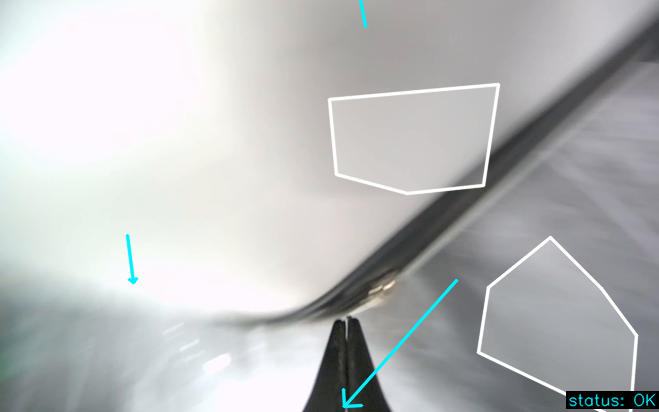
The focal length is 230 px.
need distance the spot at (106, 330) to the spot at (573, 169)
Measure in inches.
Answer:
approximately 18.4 inches
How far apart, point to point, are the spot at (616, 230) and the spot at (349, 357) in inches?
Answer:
approximately 8.4 inches
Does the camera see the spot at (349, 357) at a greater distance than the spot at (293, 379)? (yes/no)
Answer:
no
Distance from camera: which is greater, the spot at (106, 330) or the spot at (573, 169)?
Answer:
the spot at (106, 330)
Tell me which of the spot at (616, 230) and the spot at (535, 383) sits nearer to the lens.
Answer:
the spot at (535, 383)
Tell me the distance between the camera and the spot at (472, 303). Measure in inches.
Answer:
approximately 6.6 inches
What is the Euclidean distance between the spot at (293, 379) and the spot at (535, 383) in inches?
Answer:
approximately 6.4 inches
